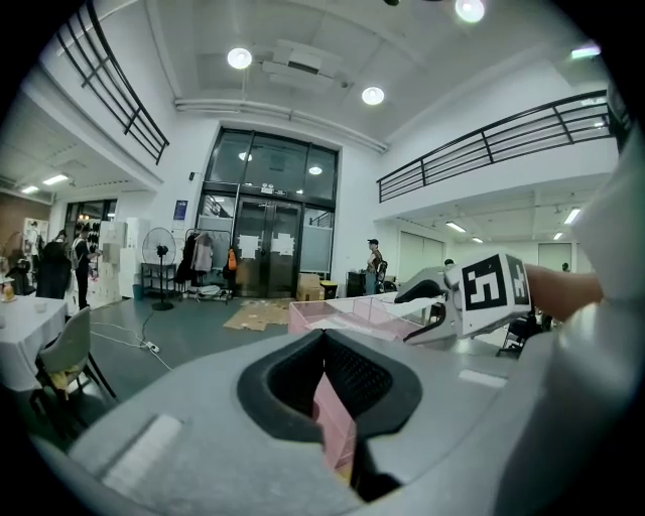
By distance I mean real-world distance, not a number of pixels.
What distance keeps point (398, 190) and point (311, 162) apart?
253.5cm

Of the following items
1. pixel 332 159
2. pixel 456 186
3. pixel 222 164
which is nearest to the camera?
pixel 456 186

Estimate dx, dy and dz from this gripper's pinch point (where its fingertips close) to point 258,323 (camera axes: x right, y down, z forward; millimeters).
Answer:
(-1002, 1043, 2085)

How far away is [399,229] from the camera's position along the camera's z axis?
4662 millimetres

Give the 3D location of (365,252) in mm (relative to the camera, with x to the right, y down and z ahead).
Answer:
(1264, -55, 4213)

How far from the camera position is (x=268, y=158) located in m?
3.54

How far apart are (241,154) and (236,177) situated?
697 millimetres

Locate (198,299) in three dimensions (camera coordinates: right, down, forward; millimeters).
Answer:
(-2637, 979, 2659)

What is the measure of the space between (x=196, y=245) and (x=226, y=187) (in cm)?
156.0

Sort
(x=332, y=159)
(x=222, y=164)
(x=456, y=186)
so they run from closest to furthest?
(x=456, y=186) < (x=222, y=164) < (x=332, y=159)

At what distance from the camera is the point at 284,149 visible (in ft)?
12.04

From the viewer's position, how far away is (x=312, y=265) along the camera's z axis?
4.00 m

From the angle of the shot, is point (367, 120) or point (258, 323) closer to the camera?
point (258, 323)

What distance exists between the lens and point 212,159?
3.00 meters

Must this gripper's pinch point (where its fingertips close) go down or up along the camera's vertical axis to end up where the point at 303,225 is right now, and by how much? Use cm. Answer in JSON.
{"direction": "up", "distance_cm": 81.7}

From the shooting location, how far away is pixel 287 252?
3736 mm

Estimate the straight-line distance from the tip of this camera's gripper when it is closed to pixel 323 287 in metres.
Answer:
3.26

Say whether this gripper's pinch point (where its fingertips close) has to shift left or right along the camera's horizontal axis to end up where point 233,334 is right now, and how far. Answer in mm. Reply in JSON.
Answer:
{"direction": "left", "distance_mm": 1197}

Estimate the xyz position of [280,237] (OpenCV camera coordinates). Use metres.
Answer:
(-1.000, -0.424, 3.680)

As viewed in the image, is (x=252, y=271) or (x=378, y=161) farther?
(x=378, y=161)

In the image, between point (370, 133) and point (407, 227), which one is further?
point (407, 227)

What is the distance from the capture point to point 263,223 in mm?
3528

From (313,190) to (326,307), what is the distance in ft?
13.16

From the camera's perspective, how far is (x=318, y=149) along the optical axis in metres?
4.01

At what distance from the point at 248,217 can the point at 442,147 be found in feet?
15.35

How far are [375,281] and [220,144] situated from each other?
5.08 metres

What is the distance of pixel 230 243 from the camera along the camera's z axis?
3173 millimetres
